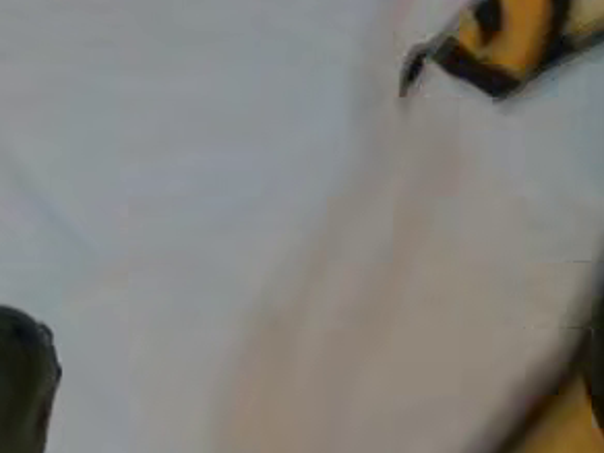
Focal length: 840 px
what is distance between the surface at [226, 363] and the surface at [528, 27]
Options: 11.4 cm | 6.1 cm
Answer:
11.4 cm
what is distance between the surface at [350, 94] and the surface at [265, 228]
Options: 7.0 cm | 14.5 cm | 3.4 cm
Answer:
7.0 cm
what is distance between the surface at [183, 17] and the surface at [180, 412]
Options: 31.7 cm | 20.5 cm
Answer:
20.5 cm
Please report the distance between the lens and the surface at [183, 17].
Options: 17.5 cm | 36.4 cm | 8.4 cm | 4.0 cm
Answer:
36.4 cm
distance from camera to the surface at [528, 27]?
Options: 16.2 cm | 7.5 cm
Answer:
16.2 cm
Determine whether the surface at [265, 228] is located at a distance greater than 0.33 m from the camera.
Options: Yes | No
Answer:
No
